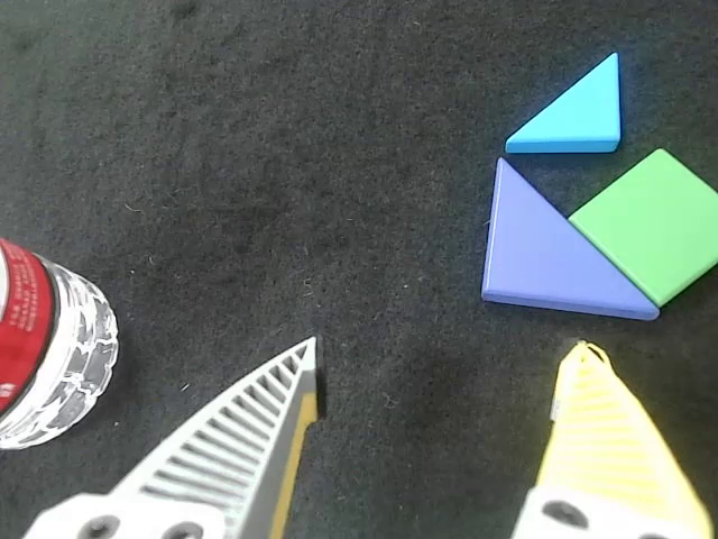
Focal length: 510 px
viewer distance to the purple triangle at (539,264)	0.147 m.
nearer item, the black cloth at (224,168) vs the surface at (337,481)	The surface at (337,481).
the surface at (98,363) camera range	0.159 m.
